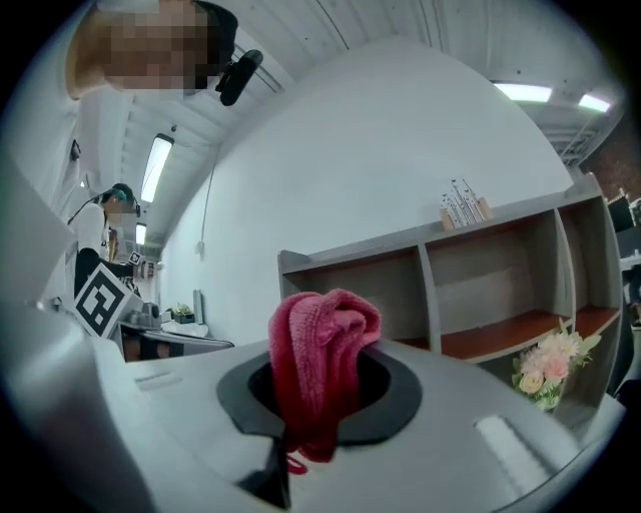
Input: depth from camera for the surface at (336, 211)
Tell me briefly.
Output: The camera is 0.472 metres from the surface at (336, 211).
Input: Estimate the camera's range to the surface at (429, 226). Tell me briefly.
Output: About 0.326 metres from the camera.
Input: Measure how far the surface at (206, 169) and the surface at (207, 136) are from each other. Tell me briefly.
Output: They're about 0.386 metres apart.
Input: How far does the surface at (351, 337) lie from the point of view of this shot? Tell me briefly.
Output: The depth is 0.078 metres.
